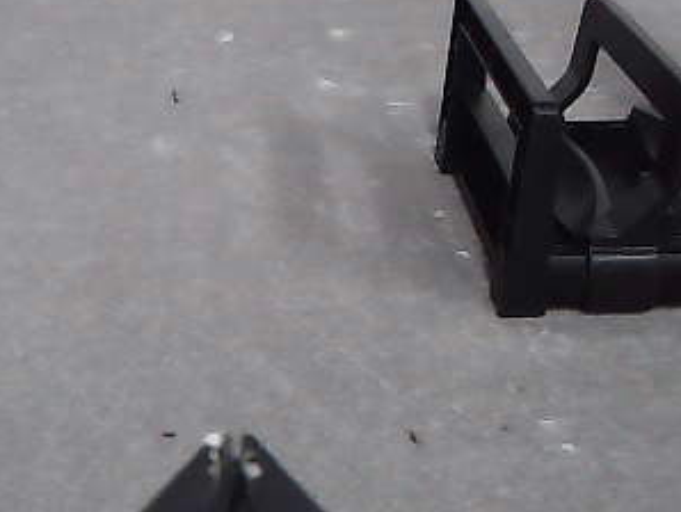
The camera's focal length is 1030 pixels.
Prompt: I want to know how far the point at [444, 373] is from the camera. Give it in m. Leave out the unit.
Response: 0.339

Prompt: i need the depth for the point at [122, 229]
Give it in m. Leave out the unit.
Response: 0.400

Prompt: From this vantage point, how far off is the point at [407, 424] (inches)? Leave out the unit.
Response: 12.5

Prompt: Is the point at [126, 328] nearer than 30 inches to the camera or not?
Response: Yes

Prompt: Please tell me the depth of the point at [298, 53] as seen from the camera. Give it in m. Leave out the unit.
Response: 0.560

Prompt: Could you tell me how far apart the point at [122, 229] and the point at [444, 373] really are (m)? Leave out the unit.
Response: 0.142

